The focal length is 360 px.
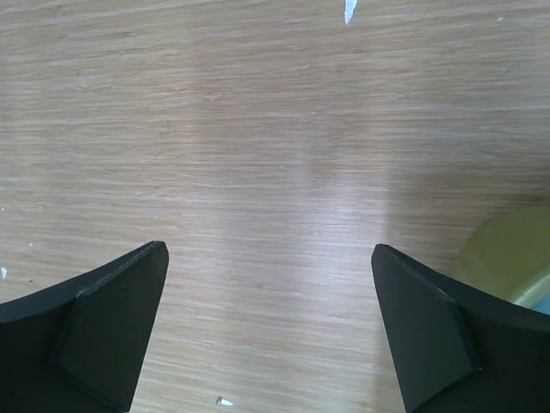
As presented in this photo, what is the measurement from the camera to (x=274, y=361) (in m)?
0.388

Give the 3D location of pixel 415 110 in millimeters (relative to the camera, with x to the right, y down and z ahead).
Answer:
(119, -81, 303)

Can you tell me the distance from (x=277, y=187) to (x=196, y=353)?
0.221m

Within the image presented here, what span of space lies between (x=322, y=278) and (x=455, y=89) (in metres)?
0.205

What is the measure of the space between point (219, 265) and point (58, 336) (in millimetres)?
311

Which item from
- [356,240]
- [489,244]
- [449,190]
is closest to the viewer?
[489,244]

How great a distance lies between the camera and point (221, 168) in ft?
1.190

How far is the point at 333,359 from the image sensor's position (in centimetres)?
36.7

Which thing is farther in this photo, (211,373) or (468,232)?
(211,373)

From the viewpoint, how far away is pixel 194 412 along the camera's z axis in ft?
1.420

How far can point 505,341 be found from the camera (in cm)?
6.4

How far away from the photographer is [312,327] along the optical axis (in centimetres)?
36.7

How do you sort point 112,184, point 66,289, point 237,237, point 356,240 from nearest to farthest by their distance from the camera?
1. point 66,289
2. point 356,240
3. point 237,237
4. point 112,184

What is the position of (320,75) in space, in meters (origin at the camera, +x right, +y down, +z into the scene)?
(0.041, -0.117, 0.319)

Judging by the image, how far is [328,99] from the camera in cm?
32.1

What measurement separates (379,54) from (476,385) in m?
0.286

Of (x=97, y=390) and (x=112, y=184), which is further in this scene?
(x=112, y=184)

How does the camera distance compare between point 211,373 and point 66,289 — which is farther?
point 211,373

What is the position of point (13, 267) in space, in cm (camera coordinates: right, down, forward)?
(-35.0, 8.1, 47.4)

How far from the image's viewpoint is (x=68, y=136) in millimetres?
408

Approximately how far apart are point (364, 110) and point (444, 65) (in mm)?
71

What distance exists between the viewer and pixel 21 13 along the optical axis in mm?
395

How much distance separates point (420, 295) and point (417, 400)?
3.1 cm
